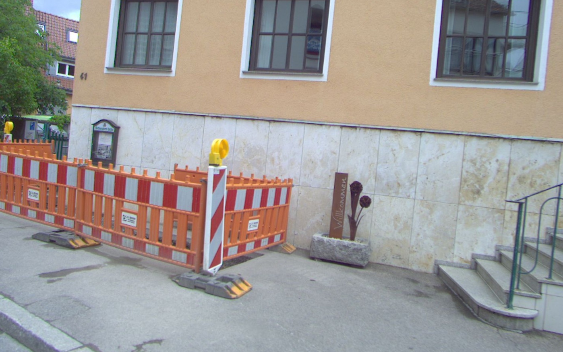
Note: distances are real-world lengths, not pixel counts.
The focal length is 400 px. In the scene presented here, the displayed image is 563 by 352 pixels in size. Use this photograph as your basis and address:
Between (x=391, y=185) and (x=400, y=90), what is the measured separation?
55.5 inches

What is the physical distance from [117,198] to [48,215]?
3355 millimetres

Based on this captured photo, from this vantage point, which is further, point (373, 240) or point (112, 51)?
point (112, 51)

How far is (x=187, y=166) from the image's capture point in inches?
275

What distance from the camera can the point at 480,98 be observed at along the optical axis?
5.73 meters

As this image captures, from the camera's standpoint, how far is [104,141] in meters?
7.57

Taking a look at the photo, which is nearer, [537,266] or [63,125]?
[537,266]

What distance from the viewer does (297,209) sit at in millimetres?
6508

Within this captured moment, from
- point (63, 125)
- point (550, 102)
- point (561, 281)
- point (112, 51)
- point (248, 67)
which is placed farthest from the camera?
point (63, 125)

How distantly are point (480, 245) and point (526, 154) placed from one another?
1.42m

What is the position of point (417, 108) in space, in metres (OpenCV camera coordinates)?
(2.06, -1.00, 5.99)

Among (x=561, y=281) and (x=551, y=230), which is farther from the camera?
(x=551, y=230)

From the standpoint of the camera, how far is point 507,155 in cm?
566

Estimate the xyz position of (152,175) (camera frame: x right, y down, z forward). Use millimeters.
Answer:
(-2367, -13, 7313)

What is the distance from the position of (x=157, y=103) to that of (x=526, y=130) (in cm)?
601

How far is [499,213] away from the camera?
18.7 feet

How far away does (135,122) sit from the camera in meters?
7.42

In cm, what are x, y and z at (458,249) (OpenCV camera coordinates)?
(260, 104, 581)

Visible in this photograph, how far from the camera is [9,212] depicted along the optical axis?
6.08 m

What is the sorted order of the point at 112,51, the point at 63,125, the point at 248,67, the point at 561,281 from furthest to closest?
the point at 63,125
the point at 112,51
the point at 248,67
the point at 561,281

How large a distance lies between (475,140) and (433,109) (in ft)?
2.44

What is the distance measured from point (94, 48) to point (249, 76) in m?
3.23

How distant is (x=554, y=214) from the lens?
5.49 metres
